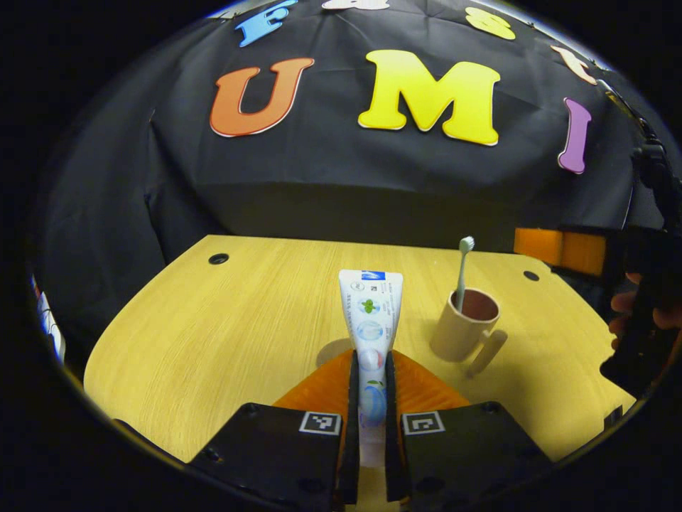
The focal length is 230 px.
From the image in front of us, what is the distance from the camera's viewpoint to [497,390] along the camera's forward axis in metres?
0.190

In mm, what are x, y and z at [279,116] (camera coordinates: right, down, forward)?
(-164, -377, 440)

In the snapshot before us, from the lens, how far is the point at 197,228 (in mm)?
590

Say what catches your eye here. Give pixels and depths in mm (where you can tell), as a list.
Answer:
- tan ceramic cup [462, 328]: 216 mm
- pale toothbrush [463, 274]
- white toothpaste tube [371, 320]: 137 mm

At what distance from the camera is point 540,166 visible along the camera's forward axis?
0.389m

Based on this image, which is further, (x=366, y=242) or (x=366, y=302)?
(x=366, y=242)

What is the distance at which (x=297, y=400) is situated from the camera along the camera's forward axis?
3.28 inches

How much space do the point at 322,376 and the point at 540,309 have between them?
467 millimetres

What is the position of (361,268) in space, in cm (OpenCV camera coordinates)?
(4.1, 2.9, 46.2)

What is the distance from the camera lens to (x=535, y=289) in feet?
1.246

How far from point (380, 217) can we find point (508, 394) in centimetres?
48.6

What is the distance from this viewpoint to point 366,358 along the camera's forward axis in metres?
0.125

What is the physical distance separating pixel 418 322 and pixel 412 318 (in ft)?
0.043

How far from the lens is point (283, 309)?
347mm

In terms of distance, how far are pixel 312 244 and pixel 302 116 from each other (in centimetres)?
35.8

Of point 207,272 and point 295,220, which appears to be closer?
point 207,272

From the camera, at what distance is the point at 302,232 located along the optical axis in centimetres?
57.2

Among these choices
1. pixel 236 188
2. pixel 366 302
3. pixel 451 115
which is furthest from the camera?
pixel 236 188
